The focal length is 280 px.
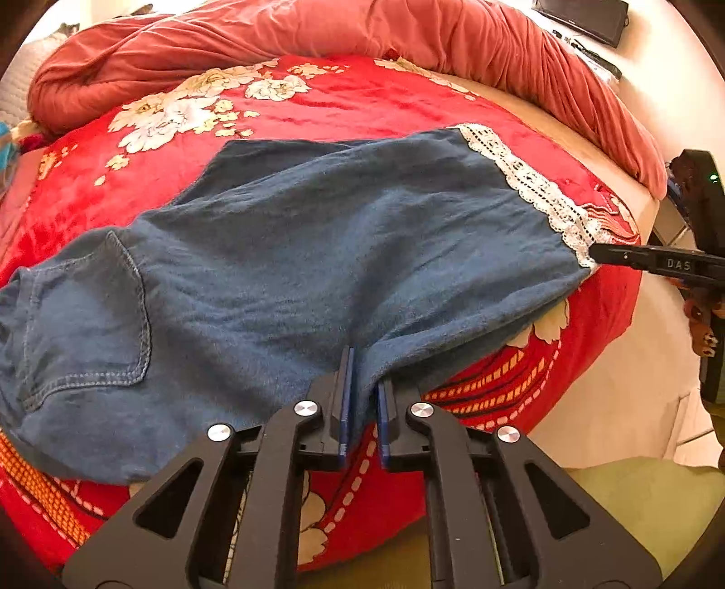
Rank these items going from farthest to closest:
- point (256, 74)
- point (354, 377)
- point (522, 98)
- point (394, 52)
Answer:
point (522, 98) → point (394, 52) → point (256, 74) → point (354, 377)

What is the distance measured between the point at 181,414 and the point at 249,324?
55 millimetres

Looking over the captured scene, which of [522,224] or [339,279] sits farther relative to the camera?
[522,224]

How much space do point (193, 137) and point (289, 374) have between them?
0.295m

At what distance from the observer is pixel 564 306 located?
168mm

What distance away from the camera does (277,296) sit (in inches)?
5.20

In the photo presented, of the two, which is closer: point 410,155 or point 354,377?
point 354,377

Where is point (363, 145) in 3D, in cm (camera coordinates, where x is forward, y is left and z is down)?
(18.5, -0.1, -10.6)

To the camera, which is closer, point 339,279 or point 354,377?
point 354,377

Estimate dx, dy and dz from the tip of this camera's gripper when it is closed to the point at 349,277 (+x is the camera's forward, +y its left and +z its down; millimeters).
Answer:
(10, 6, -41)

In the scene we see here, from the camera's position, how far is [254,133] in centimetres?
24.9

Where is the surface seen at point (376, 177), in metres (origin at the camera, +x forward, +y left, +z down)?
(0.180, -0.010, -0.077)

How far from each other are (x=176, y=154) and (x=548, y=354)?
37.6 cm

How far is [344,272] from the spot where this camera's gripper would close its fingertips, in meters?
0.046

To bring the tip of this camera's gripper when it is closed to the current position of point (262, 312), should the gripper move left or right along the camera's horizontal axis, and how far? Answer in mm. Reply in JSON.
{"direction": "left", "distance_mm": 47}

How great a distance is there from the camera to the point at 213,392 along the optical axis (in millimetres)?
104

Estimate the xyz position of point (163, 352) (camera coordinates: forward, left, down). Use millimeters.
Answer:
(106, 94, 30)

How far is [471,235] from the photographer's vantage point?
172 millimetres

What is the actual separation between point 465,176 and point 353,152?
0.307 ft

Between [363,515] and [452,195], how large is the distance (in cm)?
20.8

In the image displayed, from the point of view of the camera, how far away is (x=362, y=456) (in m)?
0.108

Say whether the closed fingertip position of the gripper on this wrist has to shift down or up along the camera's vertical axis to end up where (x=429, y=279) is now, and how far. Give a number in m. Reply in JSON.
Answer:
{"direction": "up", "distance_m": 0.040}

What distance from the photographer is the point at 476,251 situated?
6.43 inches

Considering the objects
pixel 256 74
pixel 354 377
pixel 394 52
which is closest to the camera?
pixel 354 377

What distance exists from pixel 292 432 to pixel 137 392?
9.5 centimetres

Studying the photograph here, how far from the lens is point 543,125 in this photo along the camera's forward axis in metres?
0.446

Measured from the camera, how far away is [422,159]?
0.642 feet
